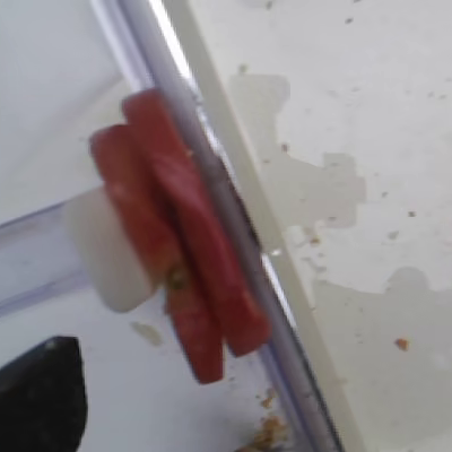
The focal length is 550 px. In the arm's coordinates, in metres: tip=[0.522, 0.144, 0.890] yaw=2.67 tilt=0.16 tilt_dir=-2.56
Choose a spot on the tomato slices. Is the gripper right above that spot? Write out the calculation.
Tomato slices: pixel (172, 260)
Where the gripper would land: (271, 254)
Gap right in the picture ≈ -0.033 m
Gap up in the picture ≈ 0.011 m
Picture right, in the arm's axes = (cos(yaw), sin(yaw)) = (cos(2.67), sin(2.67)) = (-0.891, 0.454)
Picture up, in the arm's axes = (-sin(yaw), cos(yaw)) = (-0.454, -0.891)
Move = gap right × picture right + gap up × picture up = -0.033 × (-0.891, 0.454) + 0.011 × (-0.454, -0.891) = (0.024, -0.025) m
Target = tip + move = (0.522, 0.144) + (0.024, -0.025) = (0.546, 0.119) m
Distance to move = √(0.024² + (-0.025)²) = 0.035 m
Lined up (within 0.02 m)? 0.035 ≥ 0.02, so no
